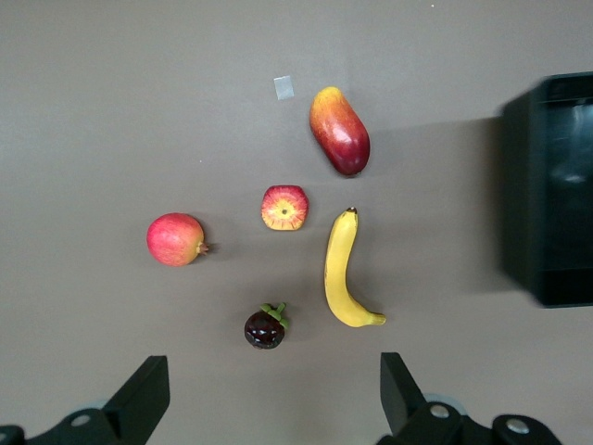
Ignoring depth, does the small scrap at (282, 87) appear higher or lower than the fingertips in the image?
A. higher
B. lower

A

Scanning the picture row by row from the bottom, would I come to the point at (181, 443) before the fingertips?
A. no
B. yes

B

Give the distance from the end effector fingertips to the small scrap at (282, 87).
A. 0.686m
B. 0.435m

B

